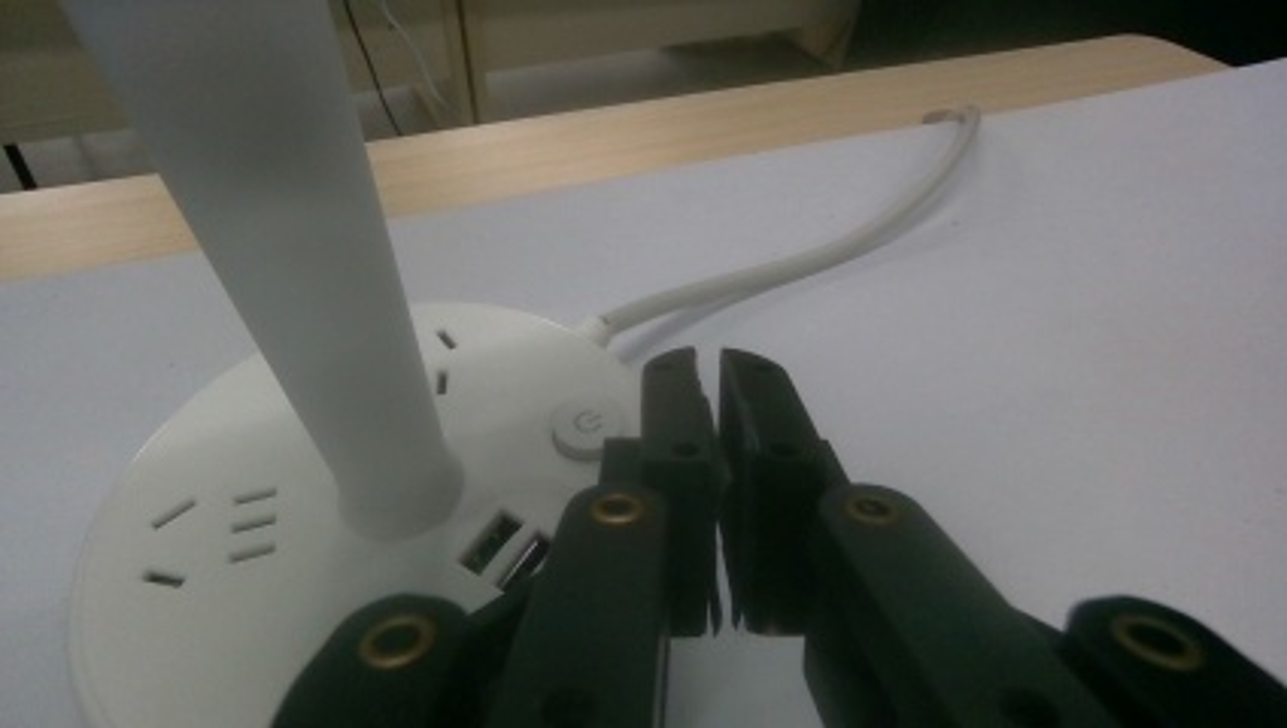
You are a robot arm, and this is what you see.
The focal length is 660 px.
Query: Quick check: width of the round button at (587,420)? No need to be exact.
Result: 15 millimetres
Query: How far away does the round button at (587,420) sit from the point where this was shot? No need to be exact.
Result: 143 millimetres
